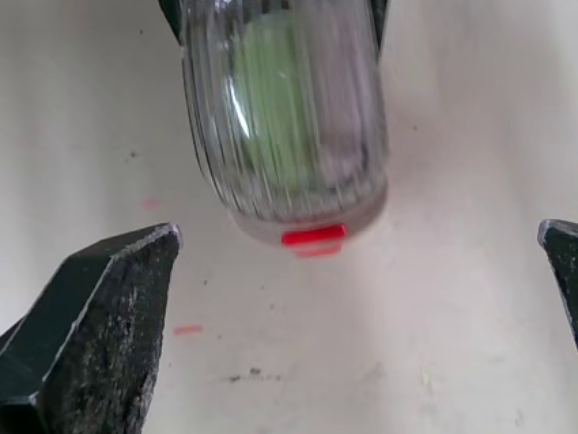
closer to camera (the point at (419,119) vs the point at (74,397)):
the point at (74,397)
distance camera to the point at (516,140):
21 cm
the point at (65,215) range from camera:
22 cm
the point at (267,104) camera range:
12 cm
the point at (463,10) to the point at (516,140) straight line:
6 cm
depth to the point at (29,168):
22 cm
depth to the point at (463,10):
22 cm
